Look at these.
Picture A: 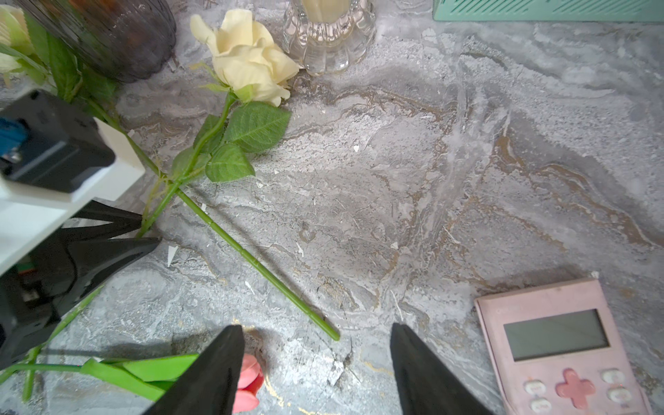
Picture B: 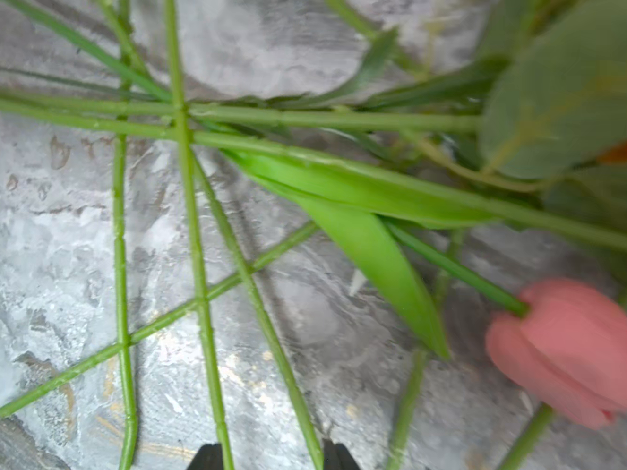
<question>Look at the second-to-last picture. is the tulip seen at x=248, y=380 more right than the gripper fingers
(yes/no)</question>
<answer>No</answer>
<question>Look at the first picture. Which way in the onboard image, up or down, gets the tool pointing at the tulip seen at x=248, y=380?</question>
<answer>Direction: down.</answer>
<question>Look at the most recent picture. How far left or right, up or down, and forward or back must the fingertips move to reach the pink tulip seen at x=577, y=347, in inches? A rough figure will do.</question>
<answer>4 inches to the right, 1 inch up and 1 inch forward in the gripper frame.</answer>
